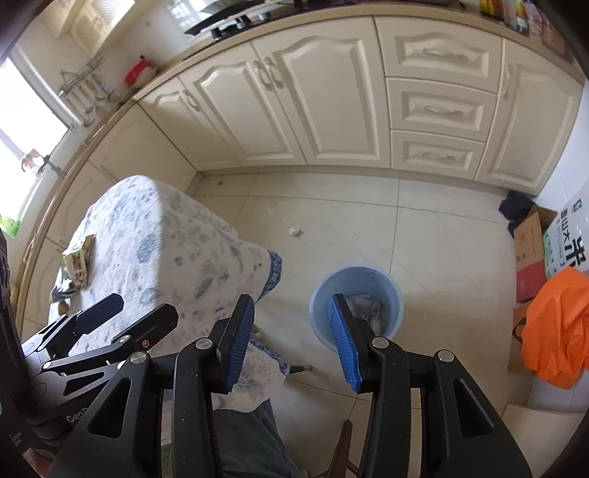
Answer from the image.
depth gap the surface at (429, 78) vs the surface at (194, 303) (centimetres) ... 21.6
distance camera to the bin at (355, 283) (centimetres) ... 66.4
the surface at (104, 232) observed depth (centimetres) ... 30.5
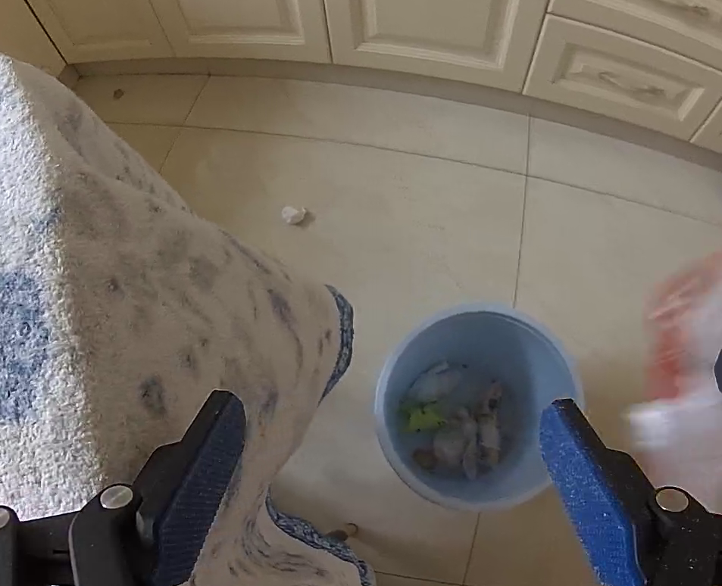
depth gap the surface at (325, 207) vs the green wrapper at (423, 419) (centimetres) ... 19.7
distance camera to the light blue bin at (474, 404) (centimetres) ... 69.1
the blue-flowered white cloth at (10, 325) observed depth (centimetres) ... 9.4
